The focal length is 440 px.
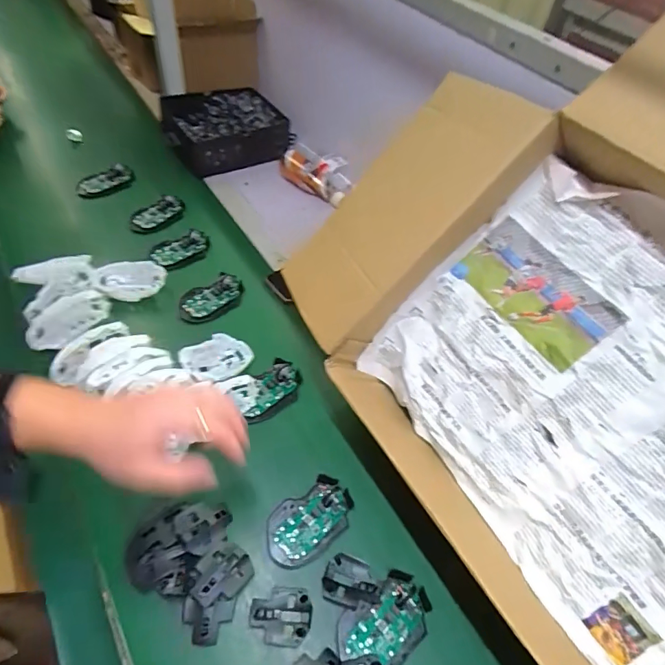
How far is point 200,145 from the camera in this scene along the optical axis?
0.952m

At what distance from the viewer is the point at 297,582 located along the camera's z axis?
0.497 metres

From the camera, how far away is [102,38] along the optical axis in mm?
1438

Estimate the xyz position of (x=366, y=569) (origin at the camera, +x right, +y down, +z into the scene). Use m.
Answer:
(0.040, 0.277, 0.510)

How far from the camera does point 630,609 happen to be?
410 millimetres

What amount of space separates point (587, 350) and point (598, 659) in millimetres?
290

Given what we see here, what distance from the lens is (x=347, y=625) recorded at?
47.4 cm

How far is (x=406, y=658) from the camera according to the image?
0.468 m

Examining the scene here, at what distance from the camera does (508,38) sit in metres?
0.560

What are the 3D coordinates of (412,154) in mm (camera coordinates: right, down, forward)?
(108, -239, 588)

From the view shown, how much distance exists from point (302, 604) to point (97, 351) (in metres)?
0.412

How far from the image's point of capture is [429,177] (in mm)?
609

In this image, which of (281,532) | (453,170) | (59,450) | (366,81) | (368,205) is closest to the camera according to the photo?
(59,450)

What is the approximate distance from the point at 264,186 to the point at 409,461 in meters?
0.717

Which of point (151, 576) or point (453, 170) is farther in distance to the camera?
point (453, 170)

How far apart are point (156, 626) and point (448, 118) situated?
682 millimetres

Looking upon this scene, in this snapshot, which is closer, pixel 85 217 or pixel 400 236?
pixel 400 236

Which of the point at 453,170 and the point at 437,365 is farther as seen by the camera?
the point at 453,170

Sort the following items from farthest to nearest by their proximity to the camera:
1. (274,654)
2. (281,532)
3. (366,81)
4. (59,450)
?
(366,81) > (281,532) > (274,654) > (59,450)

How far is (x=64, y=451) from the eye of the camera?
348 millimetres

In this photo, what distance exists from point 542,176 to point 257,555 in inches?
21.10

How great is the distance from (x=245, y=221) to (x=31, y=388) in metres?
0.720

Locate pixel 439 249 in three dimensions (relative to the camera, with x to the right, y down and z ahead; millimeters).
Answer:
(119, -92, 487)
